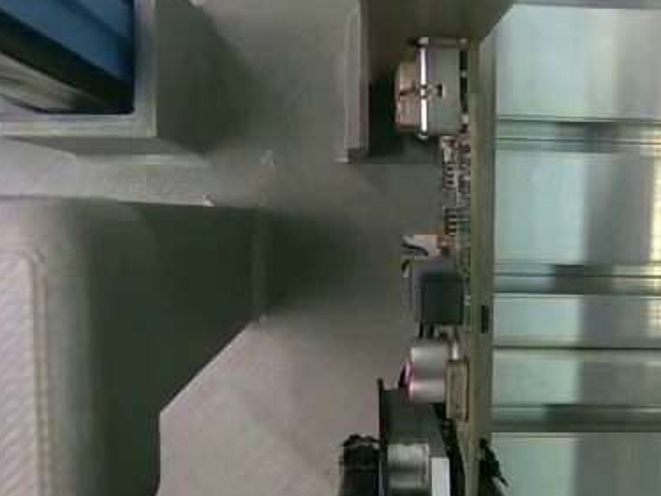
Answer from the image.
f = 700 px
In terms of distance to the camera, between pixel (323, 240) and pixel (464, 472) the larger belongs to pixel (323, 240).
The camera depth at pixel (205, 46) is 7.2 inches.
The distance between the lens and pixel (258, 366) is 7.5 inches.
The straight-line distance between pixel (258, 366) and pixel (397, 177) is 2.5 inches.
The distance between the lens and pixel (390, 322) is 7.4 inches.
From the lens, pixel (397, 177) is about 7.3 inches away.
